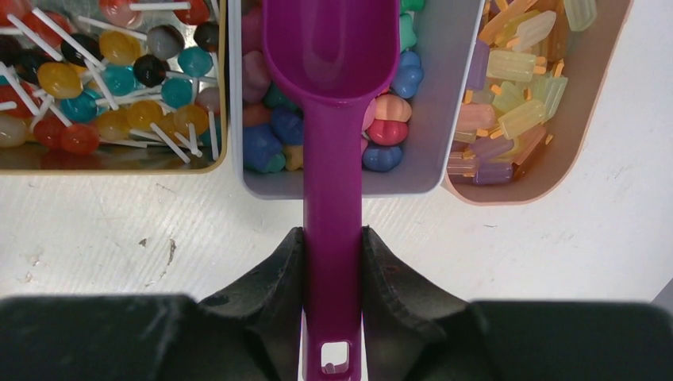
How far back from the lens is the point at 595,253 (cm)? Answer in JSON. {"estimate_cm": 32.3}
Is the point at 9,170 at a shallower depth than the point at 449,300? Answer in JSON. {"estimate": false}
I'm trying to figure out if the point at 274,17 or the point at 427,126 is closer to the camera. Which? Answer in JSON. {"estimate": "point at 274,17"}
Say which is more distant from the camera: the point at 510,62 or the point at 257,21. Answer in JSON. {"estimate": "point at 510,62"}
